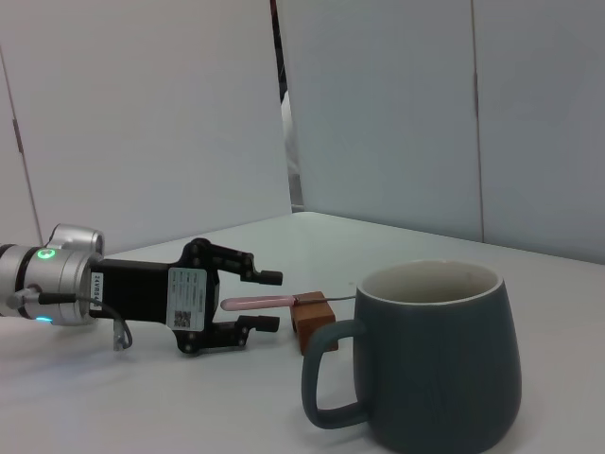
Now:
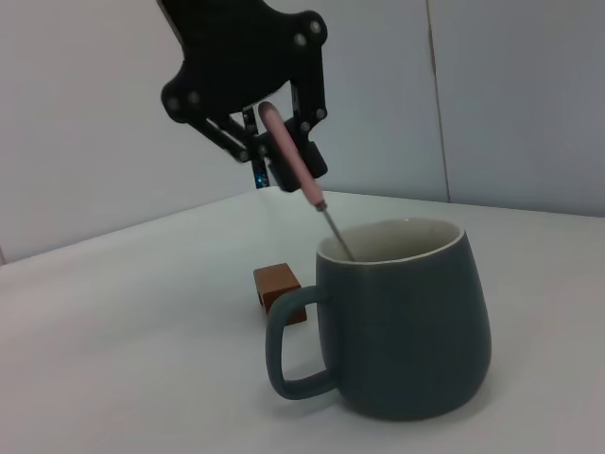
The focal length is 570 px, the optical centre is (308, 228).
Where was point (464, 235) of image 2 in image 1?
[502, 284]
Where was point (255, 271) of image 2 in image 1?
[291, 298]
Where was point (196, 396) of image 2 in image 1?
[230, 416]
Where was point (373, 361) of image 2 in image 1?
[406, 399]
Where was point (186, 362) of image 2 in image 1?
[222, 381]
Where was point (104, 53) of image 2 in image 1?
[162, 76]
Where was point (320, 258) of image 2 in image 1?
[361, 294]
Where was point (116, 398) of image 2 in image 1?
[155, 410]
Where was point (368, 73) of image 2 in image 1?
[414, 110]
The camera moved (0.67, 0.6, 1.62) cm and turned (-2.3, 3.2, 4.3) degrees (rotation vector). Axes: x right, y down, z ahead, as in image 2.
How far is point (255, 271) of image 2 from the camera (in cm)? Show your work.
Match in image 1: (291, 298)
Lens distortion: small
Without the rotation = (291, 298) rotated by (2.3, -3.2, -4.3) degrees = (264, 277)
Parallax in x = 264 - 255 = 9 px, too small to triangulate
Depth by eye ~ 47.5 cm
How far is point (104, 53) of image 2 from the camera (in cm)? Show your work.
Match in image 1: (162, 76)
Lens distortion: small
Without the rotation = (162, 76) rotated by (2.3, -3.2, -4.3) degrees = (113, 61)
Parallax in x = 113 - 104 = 9 px, too small to triangulate
Depth by eye ~ 82.1 cm
